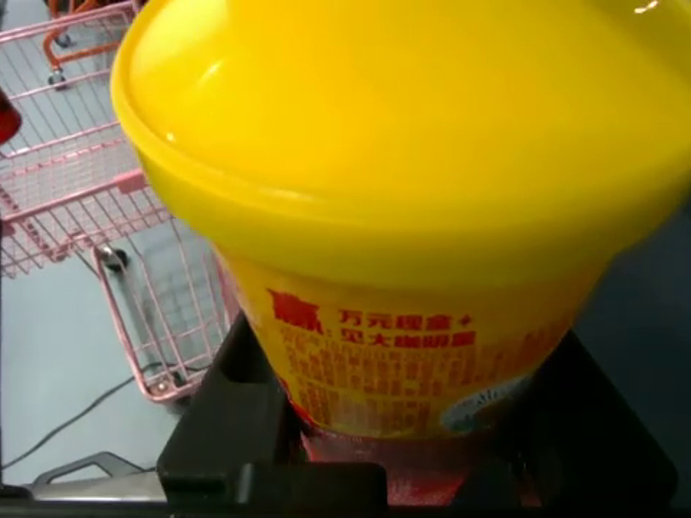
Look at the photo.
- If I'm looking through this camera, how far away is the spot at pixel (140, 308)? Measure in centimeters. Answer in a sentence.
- The depth of the spot at pixel (140, 308) is 136.9 cm.
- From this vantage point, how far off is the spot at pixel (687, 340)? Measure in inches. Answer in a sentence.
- Relative to the camera, the spot at pixel (687, 340) sits at a depth of 10.2 in.
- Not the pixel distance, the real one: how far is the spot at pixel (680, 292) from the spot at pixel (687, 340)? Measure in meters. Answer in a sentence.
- Going straight from the spot at pixel (680, 292) to the spot at pixel (687, 340) covers 0.032 m.
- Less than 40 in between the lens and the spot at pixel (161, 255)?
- No.
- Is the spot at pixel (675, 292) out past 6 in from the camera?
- Yes.
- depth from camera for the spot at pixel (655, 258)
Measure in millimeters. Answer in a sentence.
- Measured from the camera, the spot at pixel (655, 258) is 291 mm away.
